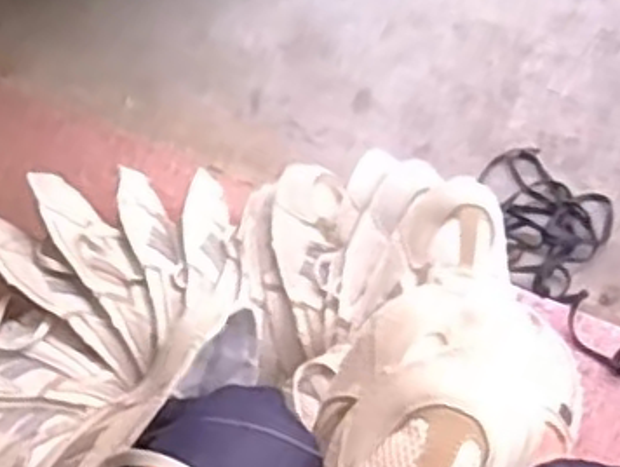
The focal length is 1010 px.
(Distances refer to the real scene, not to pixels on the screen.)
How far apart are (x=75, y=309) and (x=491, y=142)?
18.88 inches

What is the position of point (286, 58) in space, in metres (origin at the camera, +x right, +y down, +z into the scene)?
(-0.026, -0.188, 1.110)

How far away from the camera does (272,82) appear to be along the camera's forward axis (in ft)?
3.586

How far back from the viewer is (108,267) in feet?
2.749

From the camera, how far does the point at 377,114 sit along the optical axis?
3.524 ft

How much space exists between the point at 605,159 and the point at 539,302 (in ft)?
0.610

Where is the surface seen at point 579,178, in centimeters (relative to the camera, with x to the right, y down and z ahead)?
(27.2, -5.4, 105.0)

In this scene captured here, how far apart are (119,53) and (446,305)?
0.651 m

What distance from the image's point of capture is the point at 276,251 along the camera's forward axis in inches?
33.12

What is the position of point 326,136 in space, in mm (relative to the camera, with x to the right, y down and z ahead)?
(16, -99, 1059)

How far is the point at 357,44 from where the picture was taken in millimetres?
1113

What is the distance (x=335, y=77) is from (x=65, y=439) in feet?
2.102

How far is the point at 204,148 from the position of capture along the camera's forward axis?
105.2 centimetres

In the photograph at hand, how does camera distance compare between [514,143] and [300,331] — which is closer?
[300,331]

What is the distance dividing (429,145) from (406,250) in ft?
0.974

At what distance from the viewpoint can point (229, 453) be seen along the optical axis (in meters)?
0.452

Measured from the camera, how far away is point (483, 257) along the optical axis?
784 mm

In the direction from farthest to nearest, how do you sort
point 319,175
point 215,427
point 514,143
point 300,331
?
point 514,143, point 319,175, point 300,331, point 215,427

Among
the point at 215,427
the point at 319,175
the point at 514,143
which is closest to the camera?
the point at 215,427

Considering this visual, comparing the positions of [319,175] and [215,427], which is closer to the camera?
[215,427]

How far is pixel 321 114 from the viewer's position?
1.073 meters

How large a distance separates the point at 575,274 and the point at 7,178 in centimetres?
57.2
